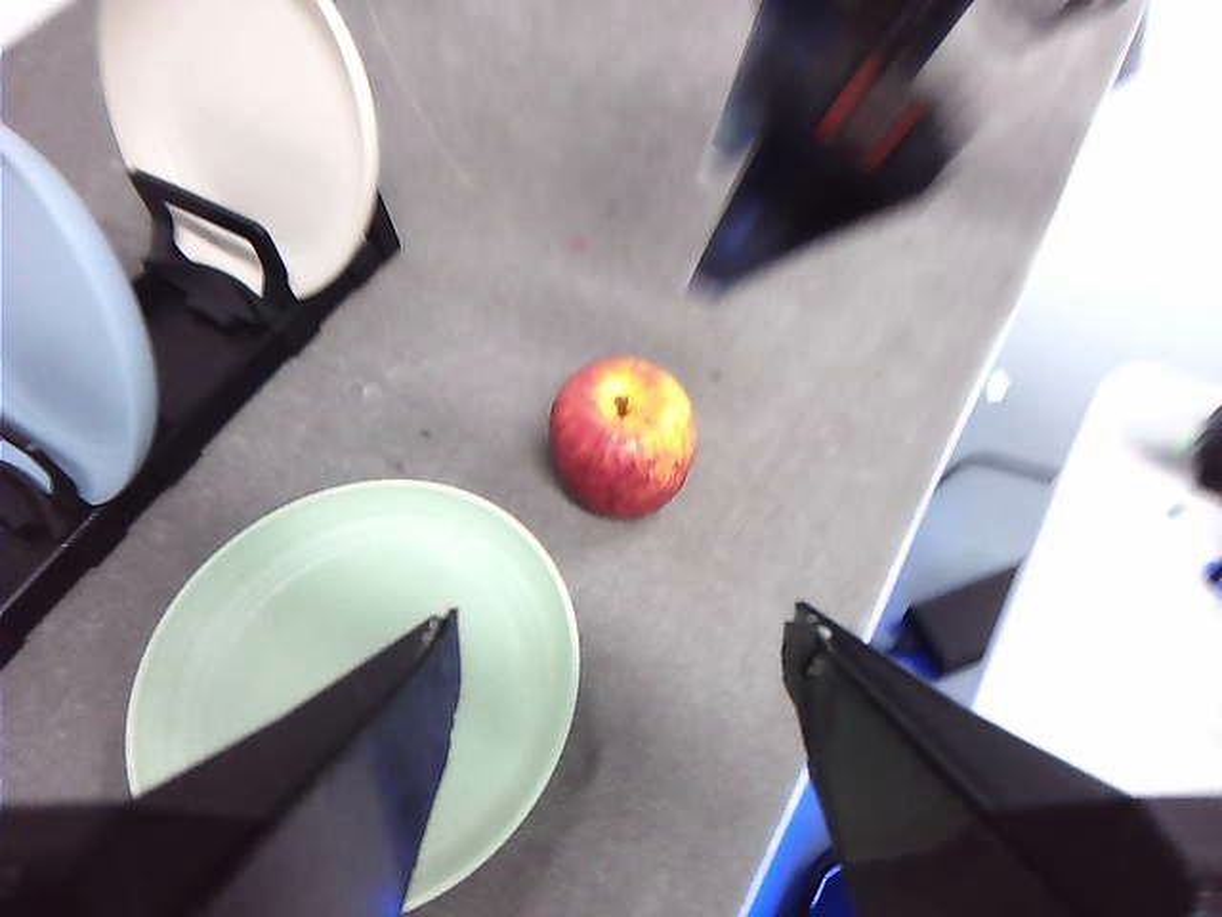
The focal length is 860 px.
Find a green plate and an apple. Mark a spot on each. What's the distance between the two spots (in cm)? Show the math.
Green plate: pixel (340, 572), depth ≈ 43.7 cm
Apple: pixel (621, 411), depth ≈ 40.7 cm
Offset across the image ≈ 16.2 cm
Depth offset = 43.7 − 40.7 = 3.0 cm
Straight-line distance = √(offset across the image² + depth offset²) = √(16.2² + 3.0²) = 16.5 cm
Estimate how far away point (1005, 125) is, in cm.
57.5
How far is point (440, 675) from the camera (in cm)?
11.7
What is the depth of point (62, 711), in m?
0.415
